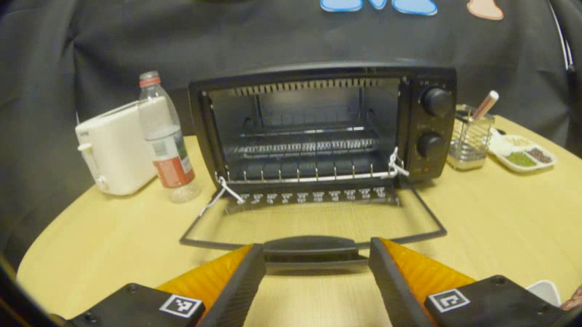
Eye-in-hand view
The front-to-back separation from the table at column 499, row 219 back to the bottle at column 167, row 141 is 4.2 inches.
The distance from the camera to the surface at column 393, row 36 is 19.7 inches.
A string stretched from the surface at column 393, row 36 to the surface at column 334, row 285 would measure 25.6 inches.
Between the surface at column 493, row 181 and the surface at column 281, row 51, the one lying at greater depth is the surface at column 281, row 51.
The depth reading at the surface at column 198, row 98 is 11.0 inches.
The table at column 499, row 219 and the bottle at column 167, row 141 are 19.8 inches apart.
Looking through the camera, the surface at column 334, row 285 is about 8.2 inches away.
